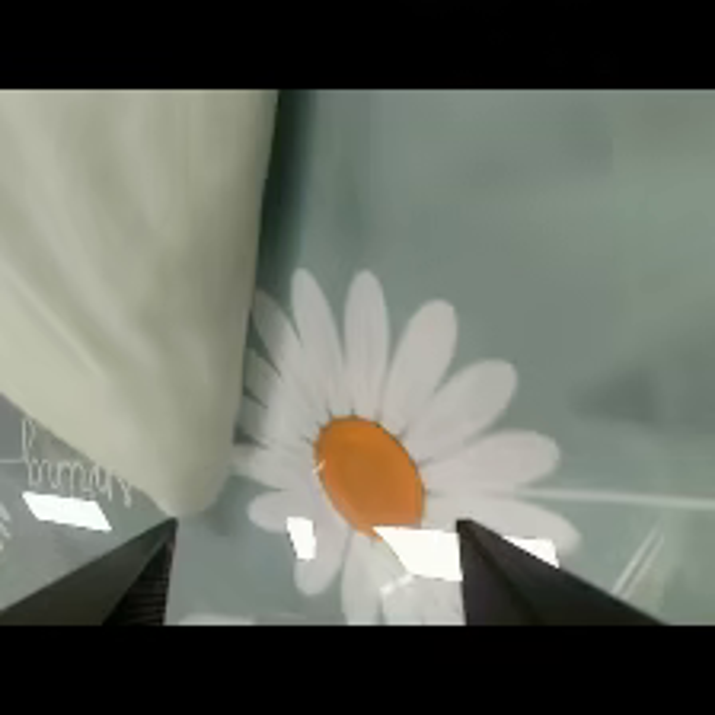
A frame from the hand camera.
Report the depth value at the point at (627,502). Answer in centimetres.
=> About 17.1 centimetres
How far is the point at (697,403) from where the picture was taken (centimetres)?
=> About 15.1 centimetres
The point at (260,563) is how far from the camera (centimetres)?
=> About 28.5 centimetres
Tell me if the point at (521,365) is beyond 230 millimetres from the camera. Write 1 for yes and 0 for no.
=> 0
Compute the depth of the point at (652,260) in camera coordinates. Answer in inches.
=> About 5.8 inches
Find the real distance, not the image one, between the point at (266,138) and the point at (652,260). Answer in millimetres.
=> About 100 millimetres
